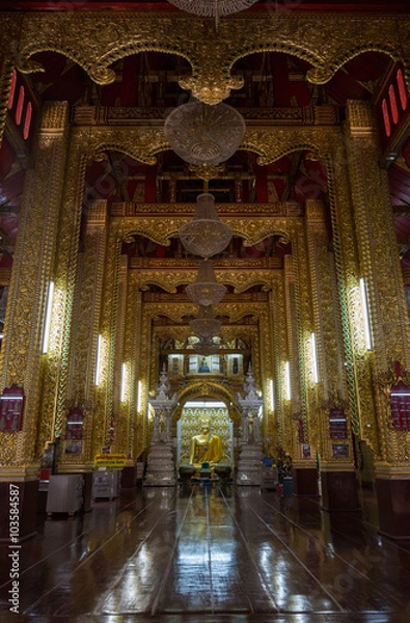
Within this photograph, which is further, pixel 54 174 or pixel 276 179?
pixel 276 179

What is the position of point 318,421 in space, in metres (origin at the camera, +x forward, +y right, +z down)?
(10.92, 2.69, 2.60)

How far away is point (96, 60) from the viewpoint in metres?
6.84

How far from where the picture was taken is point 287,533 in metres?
6.94

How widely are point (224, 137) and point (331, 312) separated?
17.3 feet

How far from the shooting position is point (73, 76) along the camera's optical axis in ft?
28.8

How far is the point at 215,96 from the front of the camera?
6.56m

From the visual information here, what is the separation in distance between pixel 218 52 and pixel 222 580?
688 cm

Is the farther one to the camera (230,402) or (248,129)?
(230,402)

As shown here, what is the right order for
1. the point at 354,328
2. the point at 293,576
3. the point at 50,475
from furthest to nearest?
1. the point at 50,475
2. the point at 354,328
3. the point at 293,576

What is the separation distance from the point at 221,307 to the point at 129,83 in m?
11.1

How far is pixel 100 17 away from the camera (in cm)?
690

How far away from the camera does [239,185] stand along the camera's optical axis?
13430mm

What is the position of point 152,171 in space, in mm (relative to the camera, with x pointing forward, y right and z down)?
(12461, -1435, -3784)

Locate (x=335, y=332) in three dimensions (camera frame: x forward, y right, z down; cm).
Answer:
(1046, 298, 48)

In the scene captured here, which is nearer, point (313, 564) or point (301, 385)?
point (313, 564)

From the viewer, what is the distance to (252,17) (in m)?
6.92

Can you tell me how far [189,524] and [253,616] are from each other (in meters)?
4.57

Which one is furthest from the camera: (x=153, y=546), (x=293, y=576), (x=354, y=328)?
(x=354, y=328)

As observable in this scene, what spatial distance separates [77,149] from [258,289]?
12470mm

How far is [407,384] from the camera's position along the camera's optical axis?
663 cm

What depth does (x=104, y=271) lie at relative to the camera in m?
11.5

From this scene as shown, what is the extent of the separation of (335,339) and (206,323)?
5474mm
